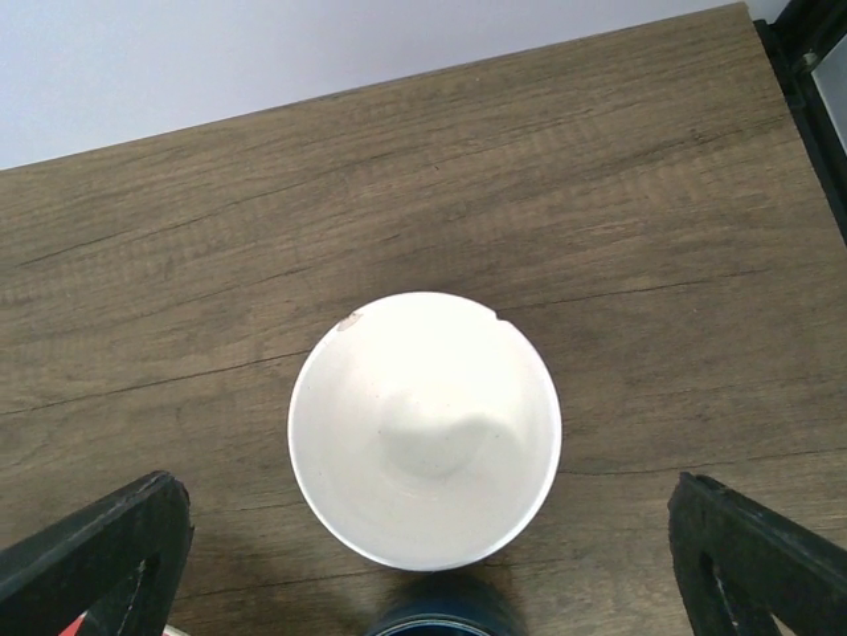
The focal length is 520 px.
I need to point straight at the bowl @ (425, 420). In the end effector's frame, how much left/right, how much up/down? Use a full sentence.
Aligning the claw with the bowl @ (425, 420) in gripper coordinates takes 0.001 m to the left and 0.094 m down.
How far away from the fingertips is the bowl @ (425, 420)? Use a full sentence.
The separation between the fingertips and the bowl @ (425, 420) measures 0.180 m.
